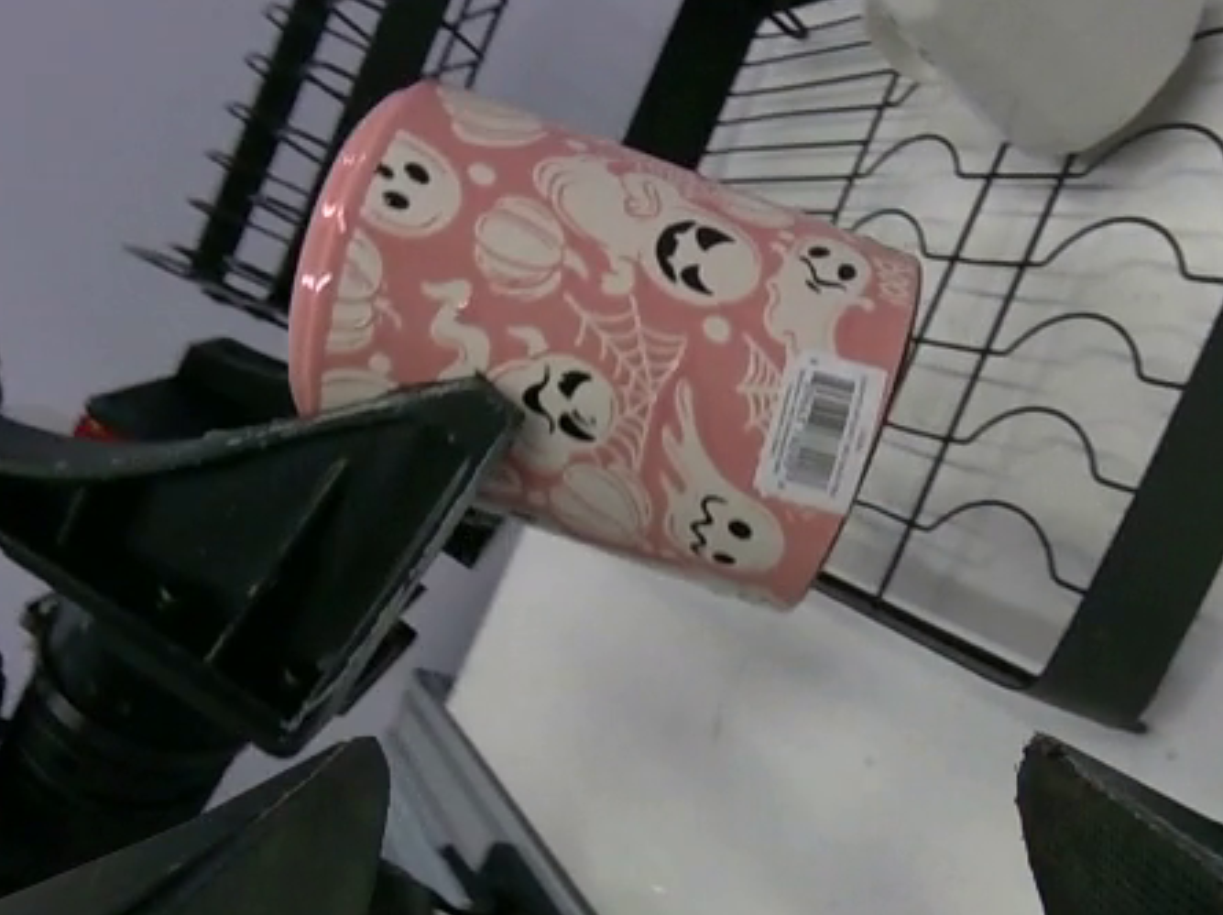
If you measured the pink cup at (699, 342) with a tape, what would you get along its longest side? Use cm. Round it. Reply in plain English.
It's 11cm long.

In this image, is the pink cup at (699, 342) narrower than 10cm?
yes

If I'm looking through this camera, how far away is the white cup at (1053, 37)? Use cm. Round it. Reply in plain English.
Looks like 35cm.

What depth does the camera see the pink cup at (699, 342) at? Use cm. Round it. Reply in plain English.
The camera is 20cm from the pink cup at (699, 342).

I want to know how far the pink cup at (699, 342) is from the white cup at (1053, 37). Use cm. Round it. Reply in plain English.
Approximately 23cm.

